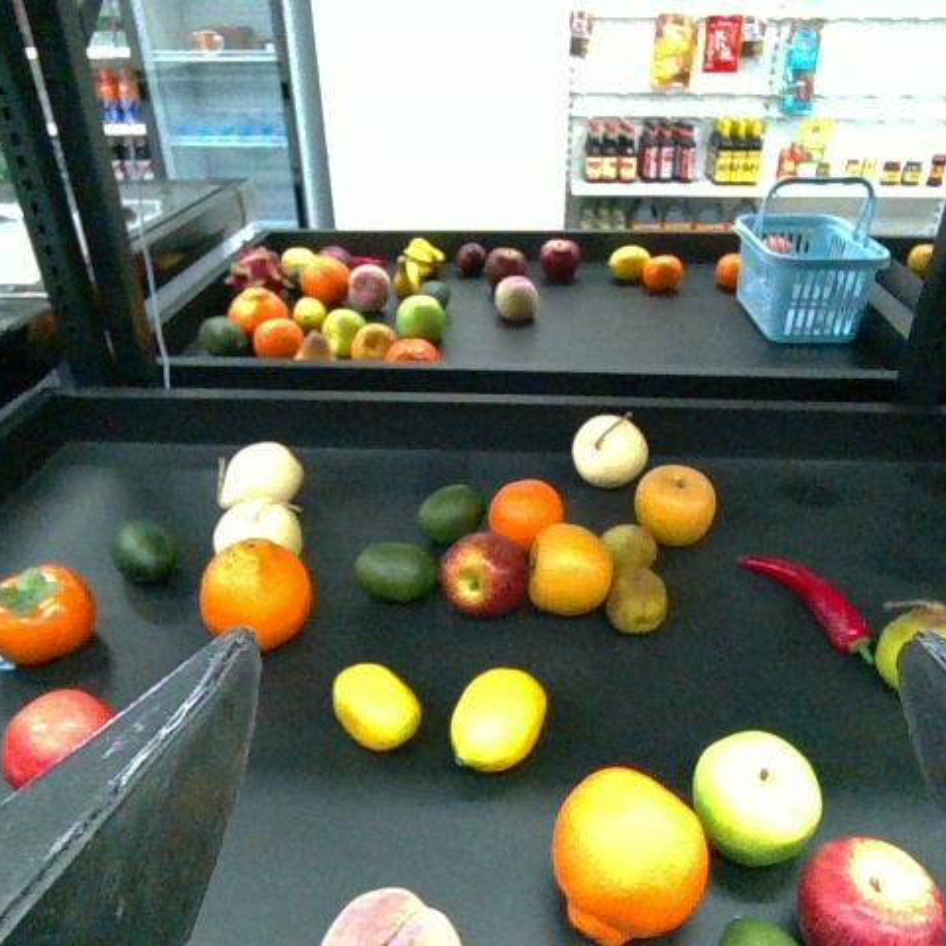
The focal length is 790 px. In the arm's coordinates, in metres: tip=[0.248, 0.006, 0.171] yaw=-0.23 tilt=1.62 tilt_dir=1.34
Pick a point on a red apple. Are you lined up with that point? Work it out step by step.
Red apple: at (872, 897)
Where the gripper would land if lowered vertically: below the picture
Offset right in the picture ≈ 0.188 m
Offset up in the picture ≈ 0.207 m
Picture right, in the arm's axes = (cos(yaw), sin(yaw)) = (cos(-0.23), sin(-0.23)) = (0.974, -0.228)
Picture up, in the arm's axes = (-sin(yaw), cos(yaw)) = (0.228, 0.974)
Move = offset right × picture right + offset up × picture up = 0.188 × (0.974, -0.228) + 0.207 × (0.228, 0.974) = (0.230, 0.159) m
Goal = tip + move = (0.248, 0.006) + (0.230, 0.159) = (0.478, 0.165) m
Distance to move = √(0.230² + 0.159²) = 0.280 m
Lined up (within 0.02 m)? 0.280 ≥ 0.02, so no
